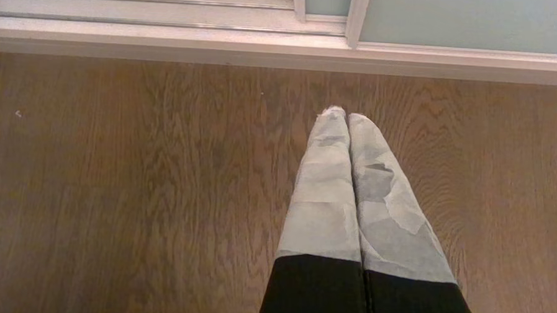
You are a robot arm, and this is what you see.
Camera-to-floor at pixel [94, 200] range? Use centimeters.
Approx. 67.3 cm
Work out how far the surface at [425, 46] is from the camera's viewpoint. Use centimeters.
Approx. 59.5 cm
How far away from the viewer does the surface at [301, 73] sit? Use centimeters.
Approx. 69.8 cm
